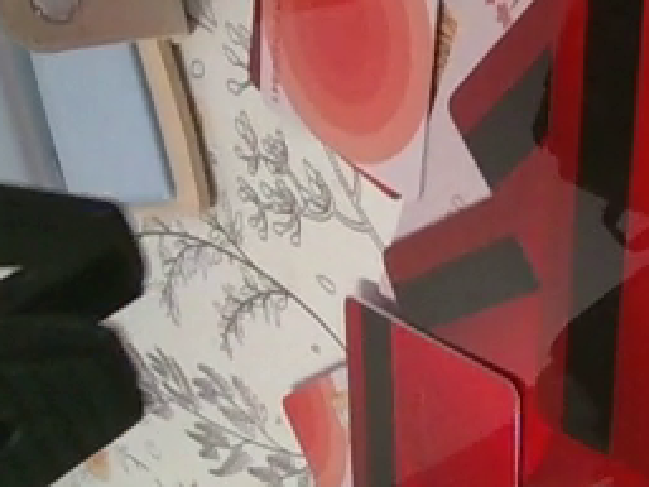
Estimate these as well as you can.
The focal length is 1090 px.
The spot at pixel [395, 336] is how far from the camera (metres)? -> 0.225
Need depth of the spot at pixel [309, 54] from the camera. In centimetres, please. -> 22.3
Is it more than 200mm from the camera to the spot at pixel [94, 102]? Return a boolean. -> True
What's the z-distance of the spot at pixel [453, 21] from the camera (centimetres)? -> 18.5
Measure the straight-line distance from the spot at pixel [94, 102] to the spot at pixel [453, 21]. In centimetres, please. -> 14.3
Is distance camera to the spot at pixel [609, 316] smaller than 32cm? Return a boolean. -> True
